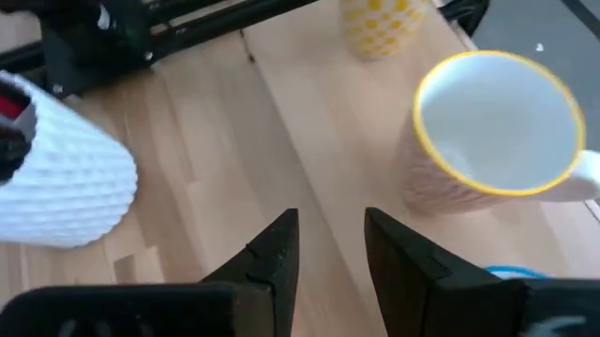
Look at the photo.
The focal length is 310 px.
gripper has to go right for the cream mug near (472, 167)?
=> yes
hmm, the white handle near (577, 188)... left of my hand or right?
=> Hmm, right.
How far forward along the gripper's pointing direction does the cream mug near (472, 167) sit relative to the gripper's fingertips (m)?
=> Close to 0.122 meters.
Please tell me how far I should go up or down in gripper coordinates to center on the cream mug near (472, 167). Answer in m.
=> Move the gripper 0.023 meters down.
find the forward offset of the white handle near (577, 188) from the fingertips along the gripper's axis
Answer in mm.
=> Roughly 58 millimeters ahead of the tips.
